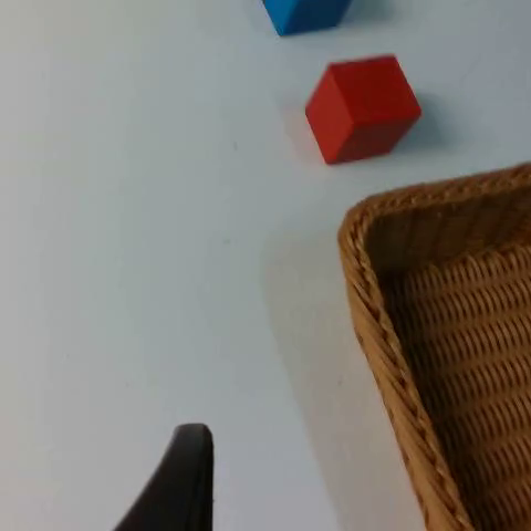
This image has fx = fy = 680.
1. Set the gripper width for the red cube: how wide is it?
~7.1 cm
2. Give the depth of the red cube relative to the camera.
~44.0 cm
